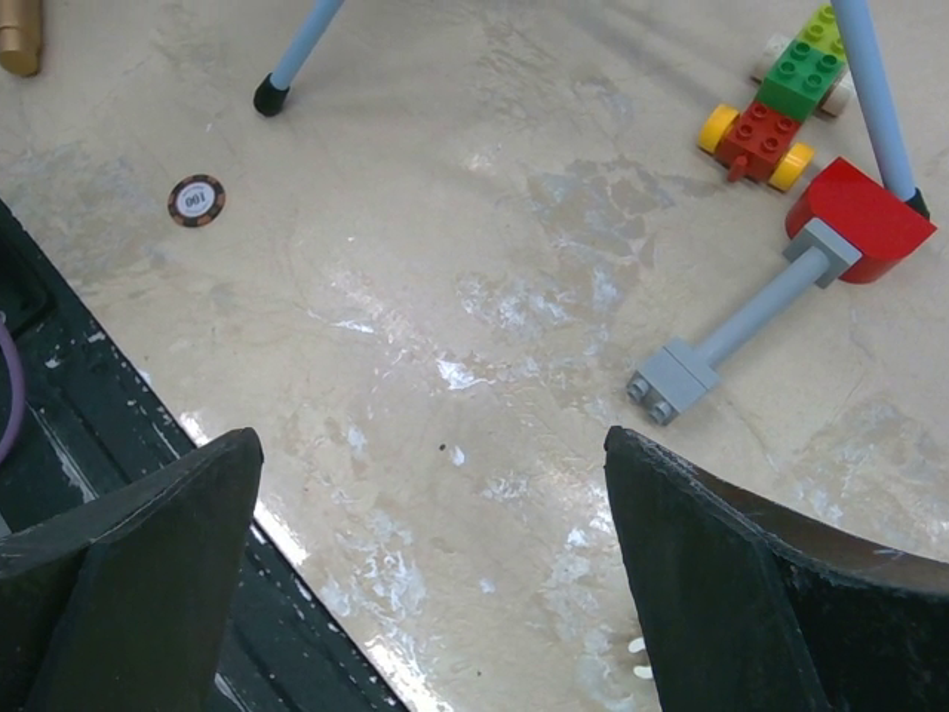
[request] Sliding the small round token seen at column 197, row 196 away from the red block seen at column 844, row 199? Push it right or left, as the camera sees it?
[reply] Left
[request] Turning the picture 90 degrees clockwise into portrait, which half would hold the small round token seen at column 197, row 196, the bottom or top?
[reply] Top
